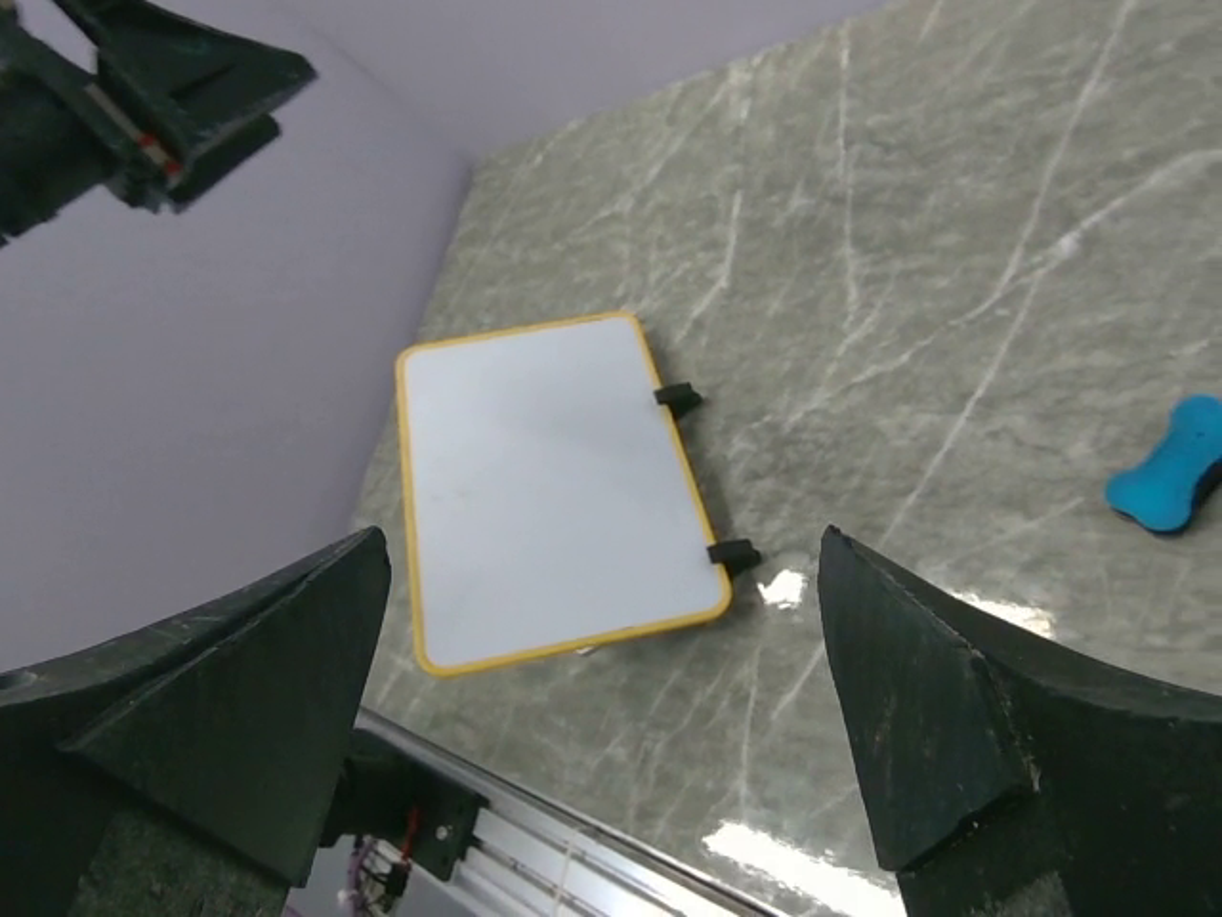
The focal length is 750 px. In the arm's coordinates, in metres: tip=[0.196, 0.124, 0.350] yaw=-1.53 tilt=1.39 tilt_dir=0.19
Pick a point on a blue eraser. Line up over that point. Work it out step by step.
Blue eraser: at (1159, 495)
Where the gripper would land: (1039, 718)
Error right in the picture ~ 0.081 m
Error up in the picture ~ 0.098 m
Picture right, in the arm's axes = (cos(yaw), sin(yaw)) = (cos(-1.53), sin(-1.53)) = (0.041, -0.999)
Picture up, in the arm's axes = (-sin(yaw), cos(yaw)) = (0.999, 0.041)
Move = error right * picture right + error up * picture up = 0.081 * (0.041, -0.999) + 0.098 * (0.999, 0.041) = (0.101, -0.077) m
Goal = tip + move = (0.196, 0.124) + (0.101, -0.077) = (0.297, 0.047) m
Distance to move = sqrt(0.101**2 + (-0.077)**2) = 0.127 m
Lined up before the move (within 0.02 m)? 0.127 >= 0.02, so no
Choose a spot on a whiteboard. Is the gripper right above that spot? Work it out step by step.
Whiteboard: at (562, 533)
Where the gripper would land: (1039, 718)
Error right in the picture ~ -0.263 m
Error up in the picture ~ 0.136 m
Picture right, in the arm's axes = (cos(yaw), sin(yaw)) = (cos(-1.53), sin(-1.53)) = (0.041, -0.999)
Picture up, in the arm's axes = (-sin(yaw), cos(yaw)) = (0.999, 0.041)
Move = error right * picture right + error up * picture up = -0.263 * (0.041, -0.999) + 0.136 * (0.999, 0.041) = (0.125, 0.268) m
Goal = tip + move = (0.196, 0.124) + (0.125, 0.268) = (0.321, 0.392) m
Distance to move = sqrt(0.125**2 + 0.268**2) = 0.296 m
Lined up (within 0.02 m)? 0.296 >= 0.02, so no
